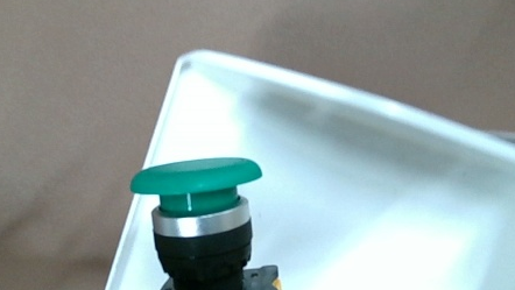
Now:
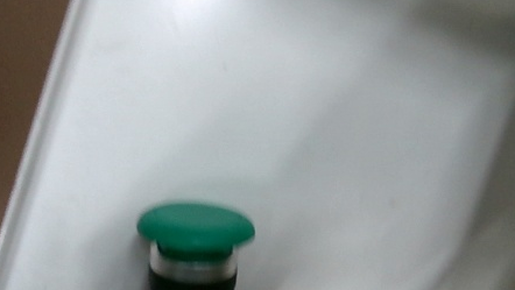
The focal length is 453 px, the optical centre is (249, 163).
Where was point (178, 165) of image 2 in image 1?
hidden
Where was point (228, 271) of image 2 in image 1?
moved
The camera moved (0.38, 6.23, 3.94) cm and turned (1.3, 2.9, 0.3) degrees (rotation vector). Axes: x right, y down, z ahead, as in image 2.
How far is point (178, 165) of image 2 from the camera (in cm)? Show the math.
In image 1: hidden, so can't triangulate
Depth by eye ≈ 22.2 cm
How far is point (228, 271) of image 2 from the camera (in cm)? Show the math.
In image 1: it moved, so can't triangulate
Depth by eye ≈ 16.7 cm
